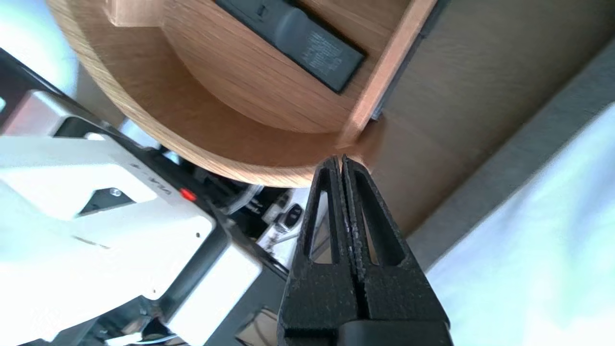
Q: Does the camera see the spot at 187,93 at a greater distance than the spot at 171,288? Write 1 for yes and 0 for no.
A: 0
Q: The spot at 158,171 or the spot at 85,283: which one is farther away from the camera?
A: The spot at 158,171.
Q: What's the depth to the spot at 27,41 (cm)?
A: 89.2 centimetres.
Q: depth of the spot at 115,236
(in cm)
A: 26.0 centimetres.
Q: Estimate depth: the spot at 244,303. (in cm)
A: 42.0 centimetres.
